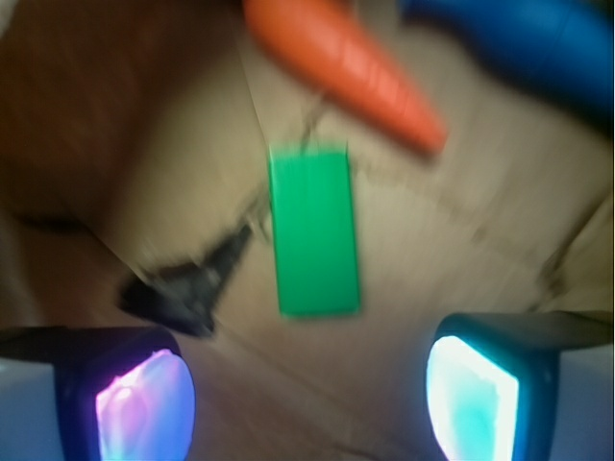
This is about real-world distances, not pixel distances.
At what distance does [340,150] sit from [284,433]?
0.389 ft

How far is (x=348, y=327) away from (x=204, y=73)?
5.15 inches

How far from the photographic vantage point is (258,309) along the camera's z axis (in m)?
0.134

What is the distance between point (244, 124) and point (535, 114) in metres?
0.118

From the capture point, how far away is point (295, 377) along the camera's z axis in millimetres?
131

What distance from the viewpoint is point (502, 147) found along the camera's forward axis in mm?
118

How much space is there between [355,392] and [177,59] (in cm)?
16.9

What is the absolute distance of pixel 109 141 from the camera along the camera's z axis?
150 mm

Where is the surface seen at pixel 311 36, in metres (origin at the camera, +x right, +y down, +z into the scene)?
(0.007, -0.072, 0.113)

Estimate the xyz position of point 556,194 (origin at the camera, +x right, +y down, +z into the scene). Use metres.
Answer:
(0.100, -0.015, 0.112)

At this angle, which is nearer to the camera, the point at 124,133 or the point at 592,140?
the point at 592,140

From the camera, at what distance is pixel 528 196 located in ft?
0.378

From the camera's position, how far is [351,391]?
12.6 centimetres

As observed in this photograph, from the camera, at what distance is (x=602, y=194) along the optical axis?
0.351ft

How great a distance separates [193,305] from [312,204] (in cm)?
7.0

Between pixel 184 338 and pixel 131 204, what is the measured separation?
67mm

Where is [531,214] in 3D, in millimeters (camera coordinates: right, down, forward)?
(91, -8, 115)

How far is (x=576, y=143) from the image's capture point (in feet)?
0.362

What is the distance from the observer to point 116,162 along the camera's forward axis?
149mm

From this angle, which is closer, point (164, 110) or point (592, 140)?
point (592, 140)
